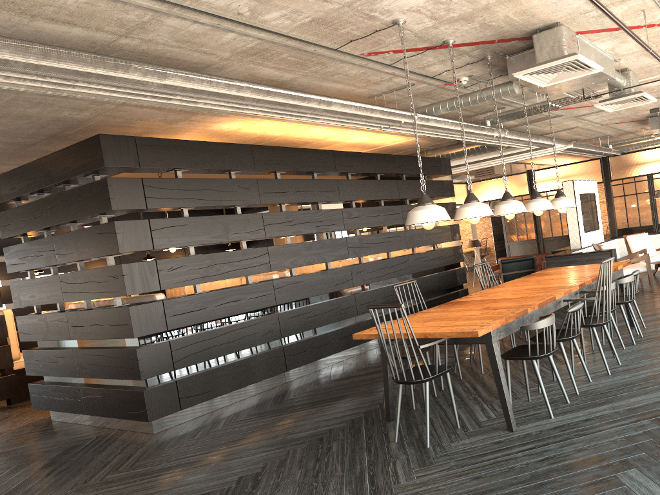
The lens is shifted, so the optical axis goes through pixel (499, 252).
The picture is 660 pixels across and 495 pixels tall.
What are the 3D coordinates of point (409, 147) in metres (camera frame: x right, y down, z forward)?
(-1.67, -1.94, 9.89)

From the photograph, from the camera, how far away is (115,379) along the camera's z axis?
5.16 metres

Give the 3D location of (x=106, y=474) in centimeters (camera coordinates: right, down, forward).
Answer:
(-298, 168, 407)

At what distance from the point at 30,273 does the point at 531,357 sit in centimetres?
585

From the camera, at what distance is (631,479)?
9.55 ft

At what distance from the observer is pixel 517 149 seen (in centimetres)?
944

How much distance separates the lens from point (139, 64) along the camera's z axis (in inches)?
133

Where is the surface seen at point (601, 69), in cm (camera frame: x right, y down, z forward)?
(90, -164, 479)

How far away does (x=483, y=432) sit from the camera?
388 cm

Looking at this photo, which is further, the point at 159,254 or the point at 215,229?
the point at 159,254

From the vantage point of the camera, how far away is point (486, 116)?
7.21 meters

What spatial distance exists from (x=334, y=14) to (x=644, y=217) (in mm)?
10858

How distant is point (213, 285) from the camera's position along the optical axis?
703 cm

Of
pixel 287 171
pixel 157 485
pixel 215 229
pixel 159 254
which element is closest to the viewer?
pixel 157 485

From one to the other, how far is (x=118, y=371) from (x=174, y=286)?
2.97 feet

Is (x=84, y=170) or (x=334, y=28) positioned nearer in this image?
(x=334, y=28)

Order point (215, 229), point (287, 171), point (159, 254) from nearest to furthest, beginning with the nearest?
point (215, 229)
point (287, 171)
point (159, 254)

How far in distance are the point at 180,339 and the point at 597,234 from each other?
25.4 feet

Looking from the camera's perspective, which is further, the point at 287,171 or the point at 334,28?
the point at 287,171

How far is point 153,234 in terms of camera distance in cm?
502

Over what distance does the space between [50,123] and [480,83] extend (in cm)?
441

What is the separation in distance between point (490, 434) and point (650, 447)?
3.73 feet

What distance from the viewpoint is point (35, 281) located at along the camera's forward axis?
5.65 metres
